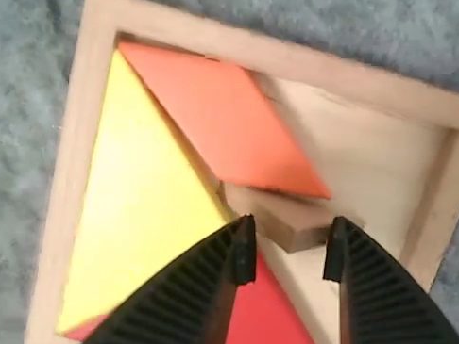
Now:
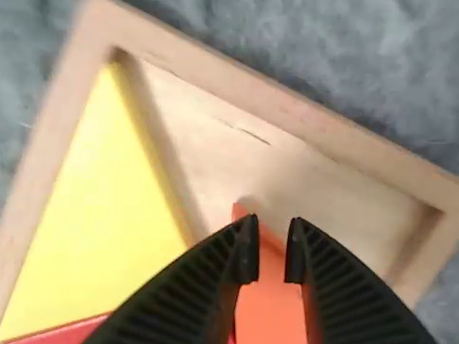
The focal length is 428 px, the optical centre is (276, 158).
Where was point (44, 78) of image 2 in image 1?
[67, 80]
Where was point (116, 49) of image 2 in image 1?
[123, 40]
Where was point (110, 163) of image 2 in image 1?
[136, 146]
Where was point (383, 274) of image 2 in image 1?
[414, 215]
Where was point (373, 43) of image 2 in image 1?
out of view
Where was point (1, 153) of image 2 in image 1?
[40, 157]
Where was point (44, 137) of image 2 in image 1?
[74, 132]
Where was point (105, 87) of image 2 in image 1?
[119, 76]
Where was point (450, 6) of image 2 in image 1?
out of view
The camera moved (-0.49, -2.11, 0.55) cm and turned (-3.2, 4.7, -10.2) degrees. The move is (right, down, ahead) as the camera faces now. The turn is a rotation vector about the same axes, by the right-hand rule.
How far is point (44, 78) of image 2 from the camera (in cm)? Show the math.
In image 1: (67, 80)
Lens distortion: small
With the camera's turn undone = (67, 80) rotated by (3.2, -4.7, 10.2) degrees = (39, 10)
Parallax in y = 10 − 78 = -68 px
Pixels from centre = 10 − 158 = -148 px
Depth = (focal length × move down − pixels from centre × move ahead) / parallax = (428 × (-2.11) − (-148) × 0.55) / (-68) = (-903.08 − (-81.4)) / (-68) = -821.68 / (-68) = 12.1 cm
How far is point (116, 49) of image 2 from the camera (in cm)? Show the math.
In image 1: (123, 40)
Lens distortion: small
With the camera's turn undone = (123, 40) rotated by (3.2, -4.7, 10.2) degrees = (106, -20)
Parallax in y = -20 − 49 = -69 px
Pixels from centre = -20 − 158 = -178 px
Depth = (focal length × move down − pixels from centre × move ahead) / parallax = (428 × (-2.11) − (-178) × 0.55) / (-69) = (-903.08 − (-97.9)) / (-69) = -805.18 / (-69) = 11.7 cm
